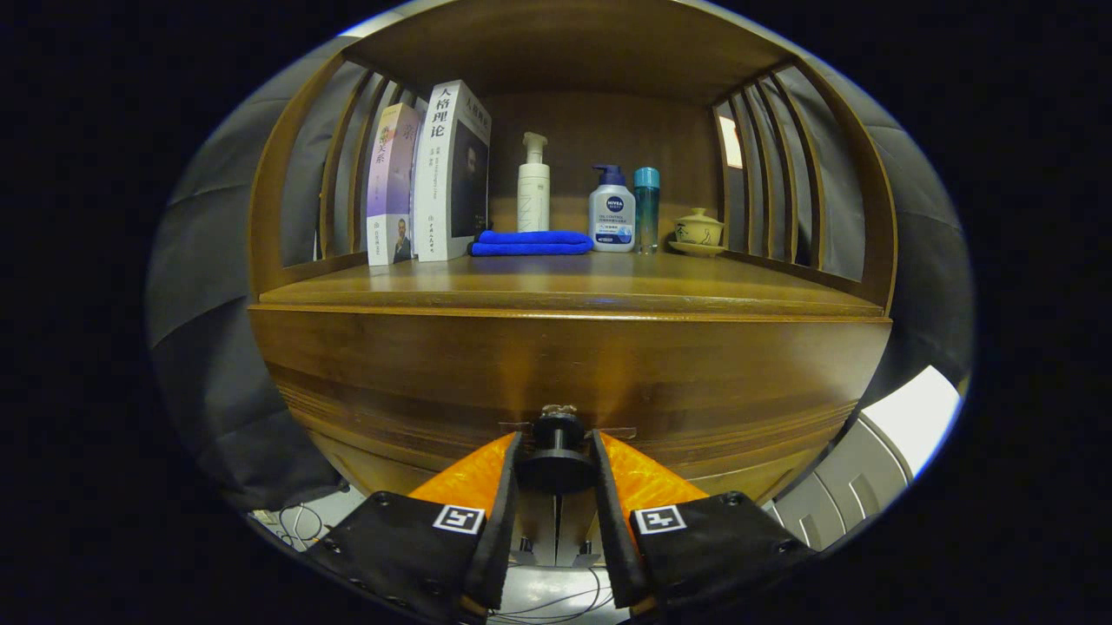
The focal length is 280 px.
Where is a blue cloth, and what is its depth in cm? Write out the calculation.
Pixel: (553, 241)
Opposite edges: (473, 243), (592, 243)
Apparent span = 592 − 473 = 119 px
Real span ≈ 13.0 cm
Distance = focal length × real span / apparent span = 280 × 13.0 / 119 = 30.6 cm
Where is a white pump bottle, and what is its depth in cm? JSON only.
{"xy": [534, 170], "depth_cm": 31.7}
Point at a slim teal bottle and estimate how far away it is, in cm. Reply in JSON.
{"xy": [646, 176], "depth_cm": 32.0}
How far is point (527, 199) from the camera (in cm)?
33.1
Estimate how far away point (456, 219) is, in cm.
27.4
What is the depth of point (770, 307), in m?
0.125
